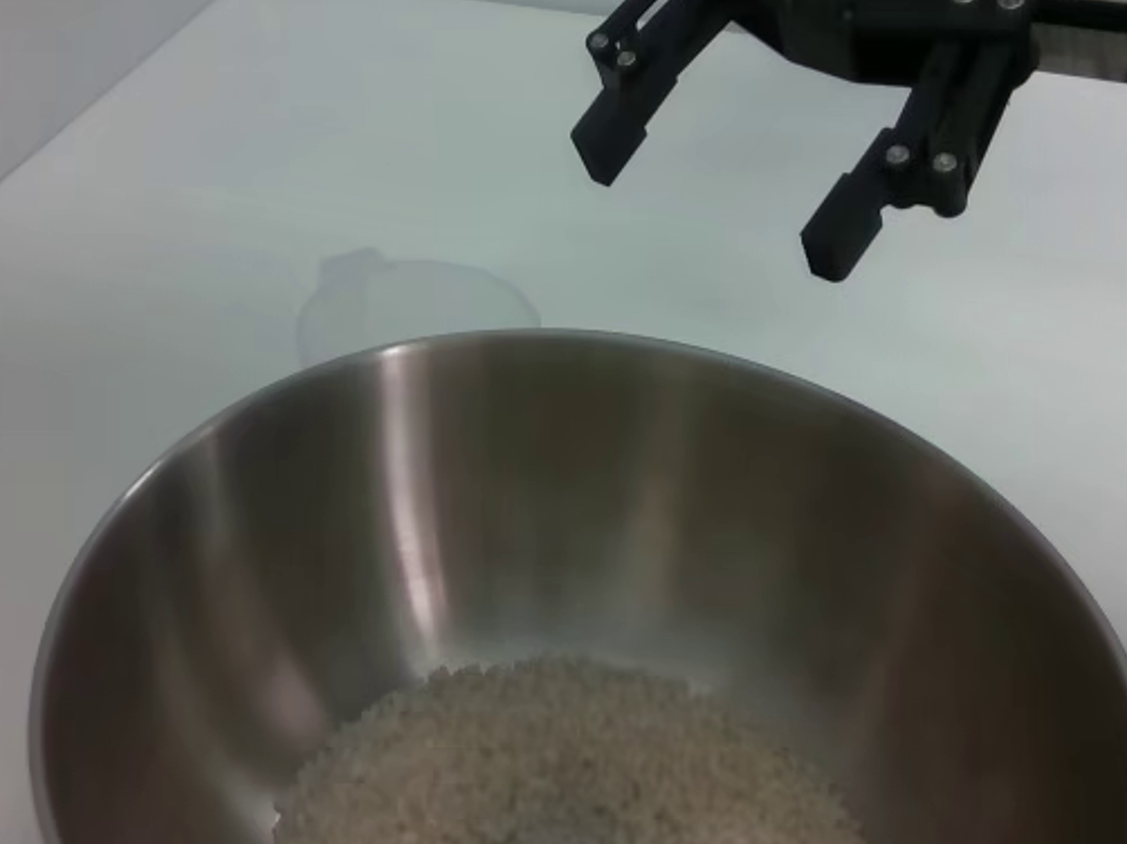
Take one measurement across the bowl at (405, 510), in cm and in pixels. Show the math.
Actual size ≈ 21.6 cm
Opposite edges: (52, 611), (1098, 611)
Size in pixels = 1098 - 52 = 1046 px
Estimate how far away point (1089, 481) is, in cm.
45.4
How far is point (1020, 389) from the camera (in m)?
0.494
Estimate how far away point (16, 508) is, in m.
0.441
